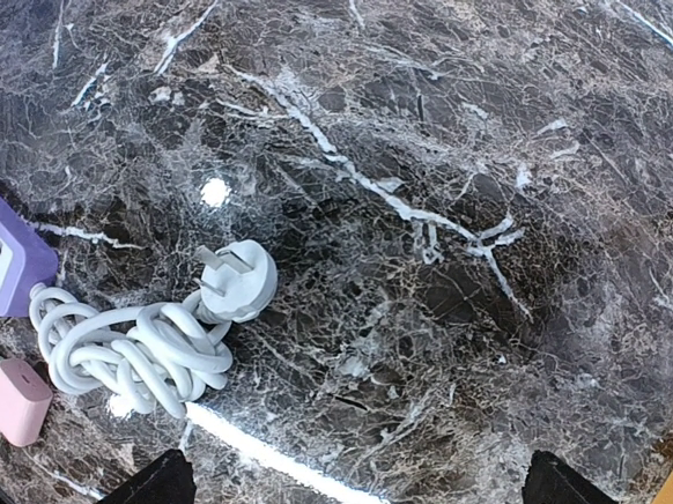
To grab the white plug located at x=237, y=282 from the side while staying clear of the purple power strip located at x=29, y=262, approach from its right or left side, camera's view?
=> right
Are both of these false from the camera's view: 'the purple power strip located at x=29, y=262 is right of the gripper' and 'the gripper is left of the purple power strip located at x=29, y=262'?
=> yes
